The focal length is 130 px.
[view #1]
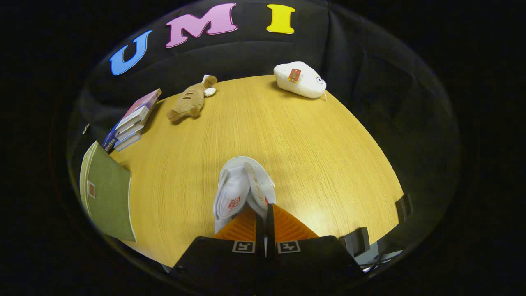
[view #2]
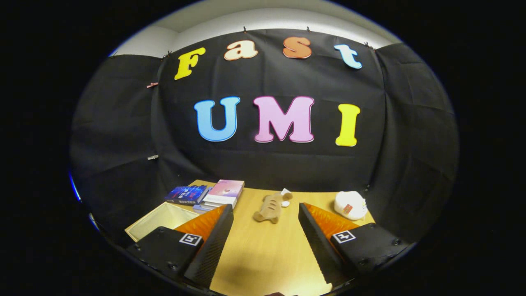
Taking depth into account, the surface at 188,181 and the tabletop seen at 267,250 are 36 in apart.
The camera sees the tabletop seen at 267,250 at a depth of 14 in.
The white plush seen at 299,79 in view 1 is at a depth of 13 in.
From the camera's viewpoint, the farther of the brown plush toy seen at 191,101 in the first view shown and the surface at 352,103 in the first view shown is the surface at 352,103 in the first view shown.
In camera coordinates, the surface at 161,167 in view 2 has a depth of 35 in.
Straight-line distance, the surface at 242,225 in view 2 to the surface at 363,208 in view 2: 21 in.
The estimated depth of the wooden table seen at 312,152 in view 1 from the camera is 11 in.
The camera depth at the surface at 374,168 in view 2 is 31 in.
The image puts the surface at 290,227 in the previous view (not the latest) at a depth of 4 in.
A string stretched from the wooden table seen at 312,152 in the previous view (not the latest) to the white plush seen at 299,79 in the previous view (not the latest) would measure 10 in.
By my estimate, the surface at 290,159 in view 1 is 10 in from the camera.
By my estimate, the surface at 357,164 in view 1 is 10 in from the camera.
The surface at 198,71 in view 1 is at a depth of 19 in.
